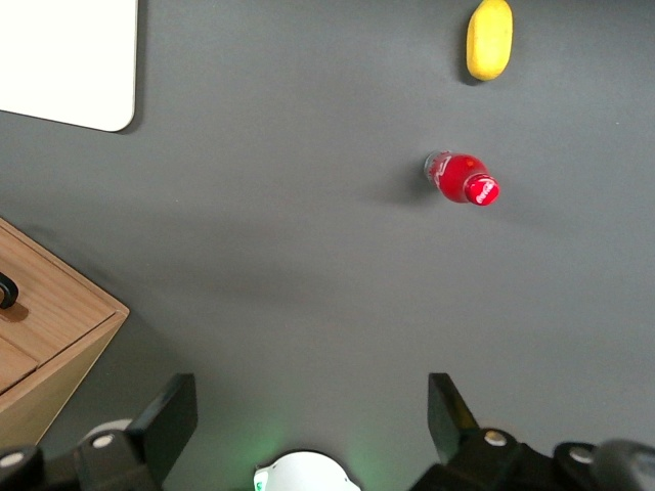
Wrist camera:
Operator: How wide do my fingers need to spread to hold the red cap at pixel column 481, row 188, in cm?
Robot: About 2.9 cm
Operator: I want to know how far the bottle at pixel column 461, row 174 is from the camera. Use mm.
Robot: About 379 mm
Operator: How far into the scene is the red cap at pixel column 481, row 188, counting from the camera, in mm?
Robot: About 345 mm
